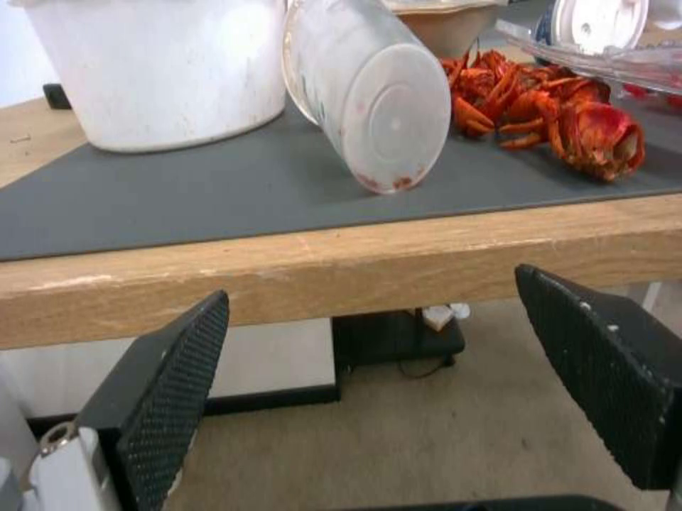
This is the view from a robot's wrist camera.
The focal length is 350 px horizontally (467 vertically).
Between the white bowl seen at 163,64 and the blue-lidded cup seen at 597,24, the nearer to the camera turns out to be the white bowl.
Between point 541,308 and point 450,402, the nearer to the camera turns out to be point 541,308.
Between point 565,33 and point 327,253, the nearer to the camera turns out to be point 327,253.
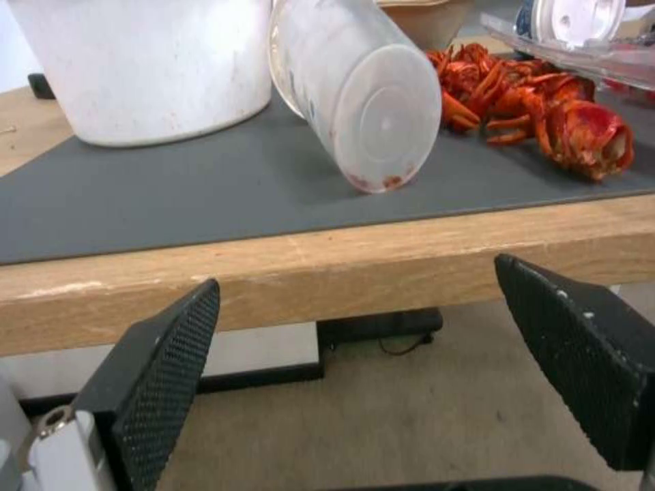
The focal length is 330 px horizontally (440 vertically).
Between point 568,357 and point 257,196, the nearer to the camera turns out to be point 568,357.
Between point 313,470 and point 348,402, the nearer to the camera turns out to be point 313,470.
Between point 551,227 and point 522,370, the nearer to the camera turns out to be point 551,227.
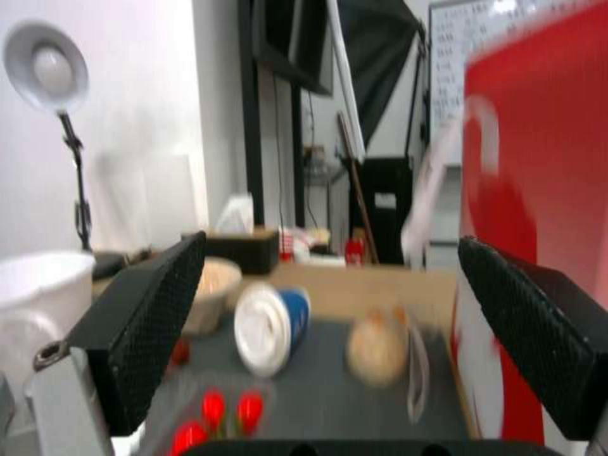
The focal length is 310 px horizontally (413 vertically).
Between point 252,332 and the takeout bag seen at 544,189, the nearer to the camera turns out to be the takeout bag seen at 544,189.
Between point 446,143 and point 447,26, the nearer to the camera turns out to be point 446,143.
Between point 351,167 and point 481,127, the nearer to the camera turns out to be point 481,127.
